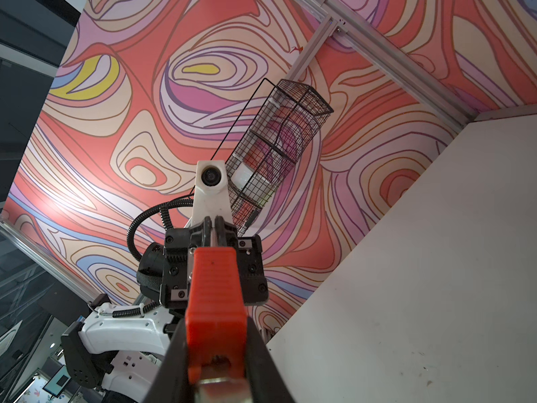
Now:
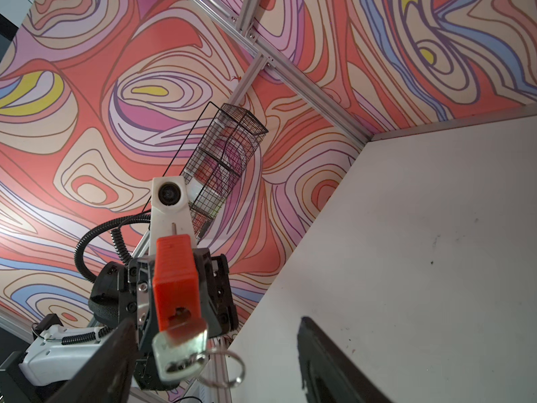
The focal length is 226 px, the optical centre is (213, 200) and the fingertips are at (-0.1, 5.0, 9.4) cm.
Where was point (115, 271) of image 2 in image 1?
[158, 249]
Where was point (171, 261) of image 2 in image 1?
[211, 287]
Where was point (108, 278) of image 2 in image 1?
[152, 256]
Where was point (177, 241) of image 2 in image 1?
[220, 258]
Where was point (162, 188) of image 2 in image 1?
[205, 171]
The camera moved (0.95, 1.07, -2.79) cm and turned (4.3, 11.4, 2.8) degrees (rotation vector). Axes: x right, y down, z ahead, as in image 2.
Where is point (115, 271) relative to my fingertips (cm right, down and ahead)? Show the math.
Same point in image 1: (158, 249)
Lens distortion: small
With the camera's turn undone = (158, 249) rotated by (-4.3, -11.4, -2.8) degrees = (109, 275)
Parallax in x = 109 - 115 = -6 px, too small to triangulate
Depth by eye ≈ 26.2 cm
Right of the camera ≈ -11.4 cm
Down from the camera ≈ 7.7 cm
From the fingertips = (right, down, depth) - fingertips = (-11.4, 7.7, 26.2) - (-0.1, 5.0, 9.4) = (-11.3, 2.7, 16.8) cm
If I closed now, would that point be between the fingertips? no
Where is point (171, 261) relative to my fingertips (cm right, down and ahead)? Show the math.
Same point in image 1: (211, 287)
Lens distortion: small
With the camera's turn undone = (211, 287) rotated by (-4.3, -11.4, -2.8) degrees = (169, 310)
Parallax in y = 310 - 261 = 49 px
Pixels from centre = 310 - 200 = 110 px
Depth = (focal length · move down - pixels from centre · move ahead) / parallax = (226 · 1.07 - 110 · (-2.79)) / 49 = (241.82 - (-306.9)) / 49 = 548.72 / 49 = 11.2 cm
Right of the camera ≈ -2.1 cm
Down from the camera ≈ 2.8 cm
From the fingertips = (right, down, depth) - fingertips = (-2.1, 2.8, 11.2) - (-0.1, 5.0, 9.4) = (-2.0, -2.2, 1.8) cm
If I closed now, would that point be between the fingertips? no
